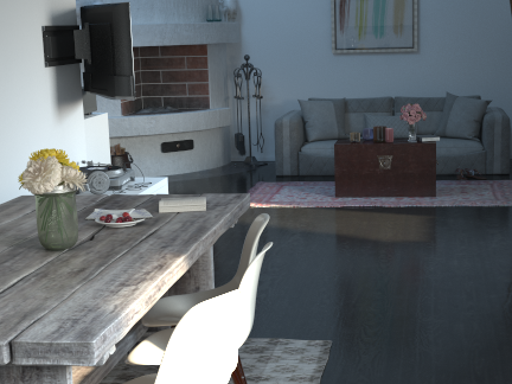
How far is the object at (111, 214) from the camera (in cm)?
449.2
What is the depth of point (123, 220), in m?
4.28
